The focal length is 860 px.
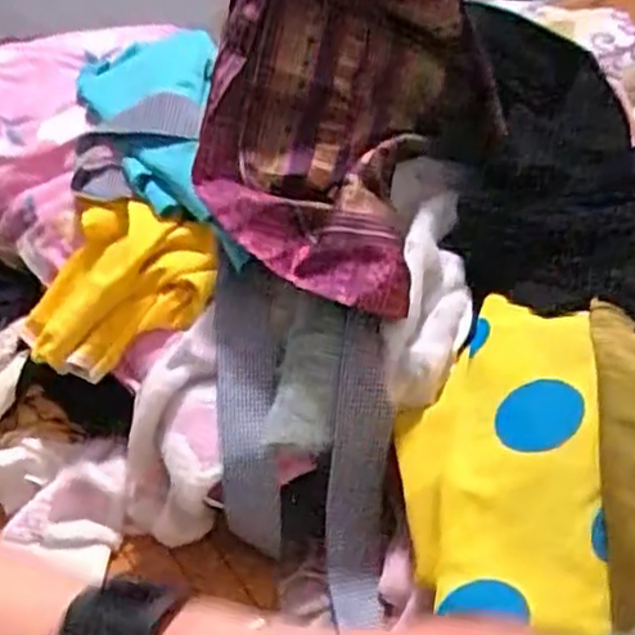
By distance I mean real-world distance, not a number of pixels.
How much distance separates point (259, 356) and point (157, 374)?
0.274 feet

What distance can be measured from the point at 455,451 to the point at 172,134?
1.205 ft

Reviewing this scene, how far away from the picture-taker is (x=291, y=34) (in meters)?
0.68

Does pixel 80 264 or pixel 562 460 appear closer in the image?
pixel 562 460

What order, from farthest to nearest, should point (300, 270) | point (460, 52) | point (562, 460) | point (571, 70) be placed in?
point (571, 70)
point (460, 52)
point (300, 270)
point (562, 460)

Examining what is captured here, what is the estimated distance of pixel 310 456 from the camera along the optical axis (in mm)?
646

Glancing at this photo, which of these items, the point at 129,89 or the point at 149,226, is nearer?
the point at 149,226

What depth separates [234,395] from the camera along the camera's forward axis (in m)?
0.66

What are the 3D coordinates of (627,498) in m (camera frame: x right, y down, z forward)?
(0.208, 0.121, 0.566)

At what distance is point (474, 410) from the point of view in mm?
632

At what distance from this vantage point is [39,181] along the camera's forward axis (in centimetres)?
83.0

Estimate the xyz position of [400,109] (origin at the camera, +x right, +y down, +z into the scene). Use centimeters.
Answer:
(7.3, -18.2, 77.4)

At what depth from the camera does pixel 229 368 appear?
2.187 ft

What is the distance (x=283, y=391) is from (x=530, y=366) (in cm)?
18.6

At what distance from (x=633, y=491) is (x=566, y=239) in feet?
1.15

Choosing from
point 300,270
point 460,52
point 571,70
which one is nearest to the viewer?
point 300,270

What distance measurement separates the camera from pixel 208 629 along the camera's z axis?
0.25 meters

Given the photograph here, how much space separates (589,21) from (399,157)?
670mm

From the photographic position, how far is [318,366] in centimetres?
66.4

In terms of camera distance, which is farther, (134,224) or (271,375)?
(134,224)

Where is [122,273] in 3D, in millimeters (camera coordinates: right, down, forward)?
(-162, -36, 715)

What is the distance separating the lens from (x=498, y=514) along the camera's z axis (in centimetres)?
59.8

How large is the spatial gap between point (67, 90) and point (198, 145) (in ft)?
0.72
